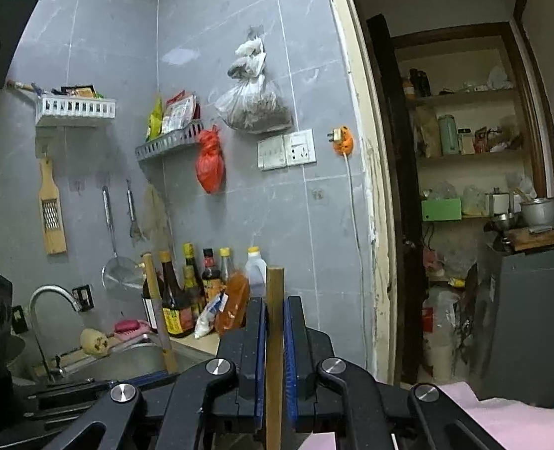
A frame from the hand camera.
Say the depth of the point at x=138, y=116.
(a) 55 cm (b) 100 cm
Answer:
b
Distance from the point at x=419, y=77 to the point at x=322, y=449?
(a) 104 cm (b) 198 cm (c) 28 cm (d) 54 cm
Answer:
b
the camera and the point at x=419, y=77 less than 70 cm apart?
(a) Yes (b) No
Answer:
b
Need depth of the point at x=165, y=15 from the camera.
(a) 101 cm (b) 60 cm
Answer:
a
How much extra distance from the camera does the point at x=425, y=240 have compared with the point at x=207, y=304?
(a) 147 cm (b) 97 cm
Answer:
b
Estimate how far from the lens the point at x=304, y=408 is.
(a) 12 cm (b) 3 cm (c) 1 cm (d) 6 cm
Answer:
d
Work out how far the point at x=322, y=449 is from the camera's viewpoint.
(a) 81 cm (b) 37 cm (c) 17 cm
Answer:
b
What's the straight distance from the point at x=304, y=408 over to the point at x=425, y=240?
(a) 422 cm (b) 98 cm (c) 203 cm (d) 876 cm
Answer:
c
